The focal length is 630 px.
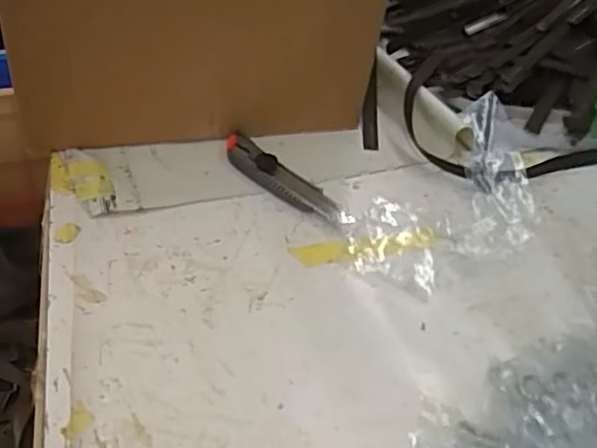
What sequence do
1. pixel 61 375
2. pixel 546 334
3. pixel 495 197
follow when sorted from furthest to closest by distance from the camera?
pixel 495 197
pixel 546 334
pixel 61 375

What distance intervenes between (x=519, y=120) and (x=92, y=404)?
21.16 inches

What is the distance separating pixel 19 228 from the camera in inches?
54.86

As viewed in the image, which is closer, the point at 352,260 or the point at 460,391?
the point at 460,391

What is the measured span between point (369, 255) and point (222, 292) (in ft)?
0.44

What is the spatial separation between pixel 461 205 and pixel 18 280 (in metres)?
1.04

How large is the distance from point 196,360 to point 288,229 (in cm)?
16.5

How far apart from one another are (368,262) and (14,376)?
858 millimetres

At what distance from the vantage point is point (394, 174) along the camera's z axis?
661 millimetres

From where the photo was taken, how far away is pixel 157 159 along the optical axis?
643 millimetres

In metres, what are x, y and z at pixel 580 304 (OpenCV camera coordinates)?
(0.216, 0.061, 0.552)

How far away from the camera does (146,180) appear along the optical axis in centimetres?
61.1

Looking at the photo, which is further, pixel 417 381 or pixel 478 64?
pixel 478 64

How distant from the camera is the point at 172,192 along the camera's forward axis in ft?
1.99

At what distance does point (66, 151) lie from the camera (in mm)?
623

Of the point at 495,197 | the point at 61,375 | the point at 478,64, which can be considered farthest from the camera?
the point at 478,64

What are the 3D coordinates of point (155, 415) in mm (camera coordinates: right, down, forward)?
(-101, 134, 440)

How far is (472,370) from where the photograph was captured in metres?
0.50

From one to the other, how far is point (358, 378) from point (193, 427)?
125 millimetres

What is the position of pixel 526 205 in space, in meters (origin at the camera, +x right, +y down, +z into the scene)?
(0.206, -0.020, 0.636)

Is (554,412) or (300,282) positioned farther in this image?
(300,282)

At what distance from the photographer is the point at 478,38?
0.83m

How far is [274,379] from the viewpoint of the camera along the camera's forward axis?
0.47 m
